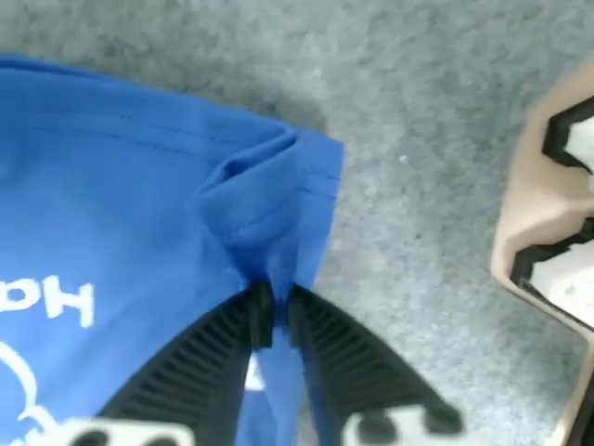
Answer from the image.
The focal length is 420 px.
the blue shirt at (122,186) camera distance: 0.145 metres
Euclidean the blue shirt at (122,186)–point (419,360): 0.150 metres
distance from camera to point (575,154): 0.152 metres
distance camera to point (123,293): 0.157 metres
